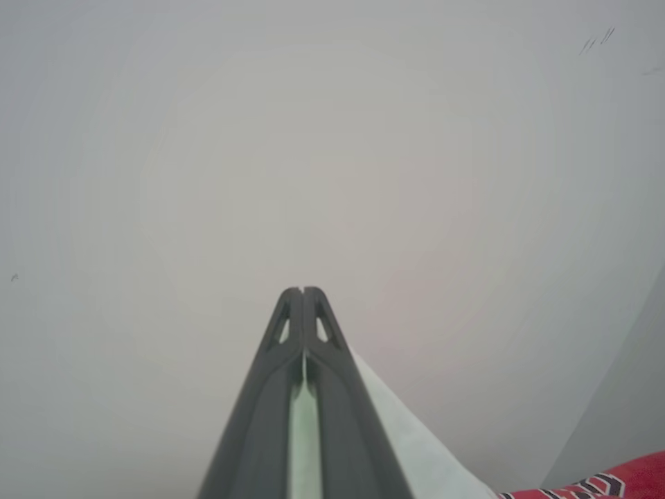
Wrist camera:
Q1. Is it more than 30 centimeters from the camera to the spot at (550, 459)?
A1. Yep

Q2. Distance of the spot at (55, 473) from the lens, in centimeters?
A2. 39.2 centimeters

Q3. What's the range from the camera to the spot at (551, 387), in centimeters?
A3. 46.7 centimeters

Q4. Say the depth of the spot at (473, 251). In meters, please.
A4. 0.438 meters

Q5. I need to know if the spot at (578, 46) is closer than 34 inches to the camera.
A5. Yep

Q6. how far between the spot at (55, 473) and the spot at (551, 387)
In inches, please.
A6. 25.4 inches

